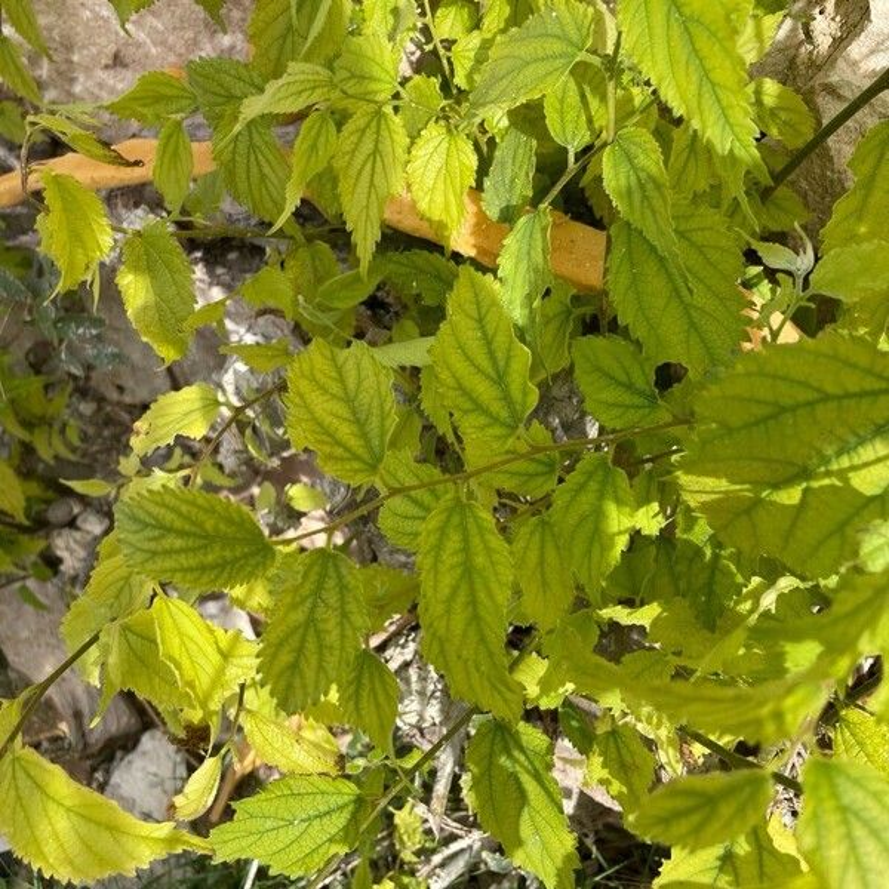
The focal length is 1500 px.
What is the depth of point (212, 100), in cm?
53.6
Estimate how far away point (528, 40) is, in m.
0.45
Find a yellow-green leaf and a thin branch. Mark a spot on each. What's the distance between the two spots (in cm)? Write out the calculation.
Yellow-green leaf: at (467, 603), depth ~ 40.8 cm
Thin branch: at (477, 473), depth ~ 41.9 cm
Gap across the image ~ 3.5 cm
Depth gap = 41.9 - 40.8 = 1.1 cm
Straight-line distance = sqrt(gap across the image**2 + depth gap**2) = sqrt(3.5**2 + 1.1**2) = 3.7 cm
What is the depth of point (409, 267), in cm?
59.5
